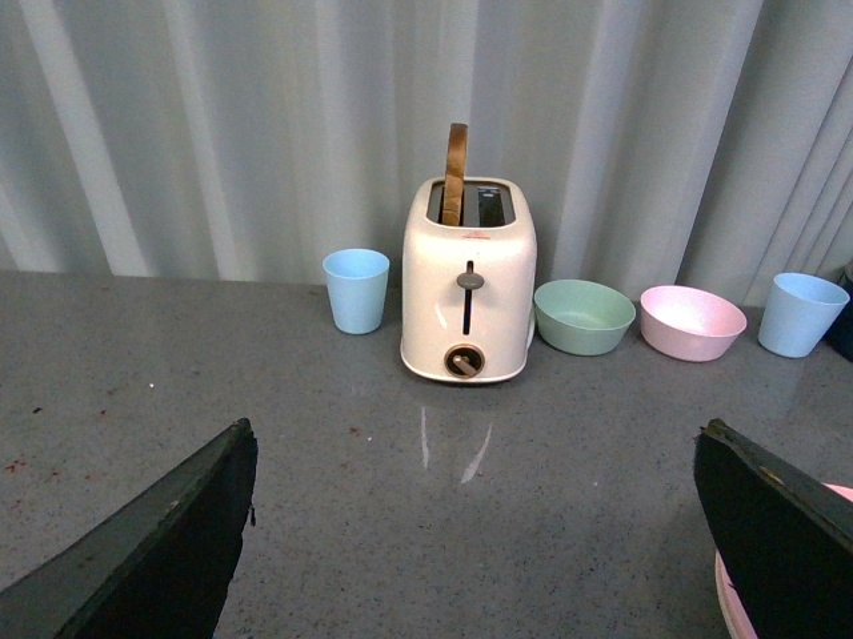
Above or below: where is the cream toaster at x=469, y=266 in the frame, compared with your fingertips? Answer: above
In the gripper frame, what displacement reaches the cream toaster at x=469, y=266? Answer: right by 3.1cm, down by 12.1cm and forward by 36.1cm
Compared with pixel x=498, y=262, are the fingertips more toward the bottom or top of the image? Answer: bottom
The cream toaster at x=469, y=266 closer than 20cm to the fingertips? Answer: nope
